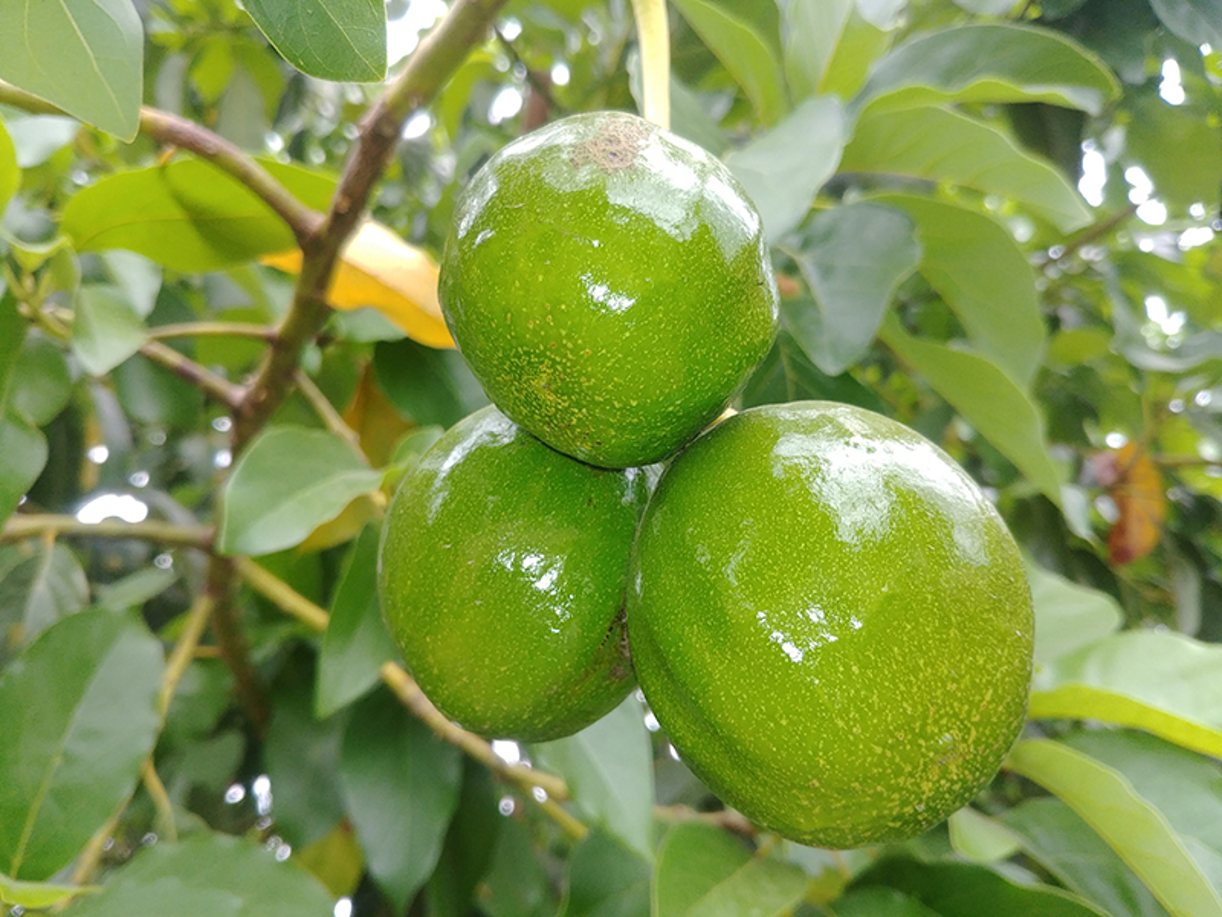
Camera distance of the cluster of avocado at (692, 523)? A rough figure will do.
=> Looks like 0.27 metres.
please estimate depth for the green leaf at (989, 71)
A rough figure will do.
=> About 0.39 metres.
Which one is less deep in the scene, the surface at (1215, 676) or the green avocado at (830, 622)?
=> It's the green avocado at (830, 622).
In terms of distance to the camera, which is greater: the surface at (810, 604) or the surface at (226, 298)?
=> The farther one is the surface at (226, 298).
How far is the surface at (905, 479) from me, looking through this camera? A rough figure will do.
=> That's 0.27 metres.
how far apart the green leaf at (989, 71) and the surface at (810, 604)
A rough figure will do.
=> Close to 0.22 metres.
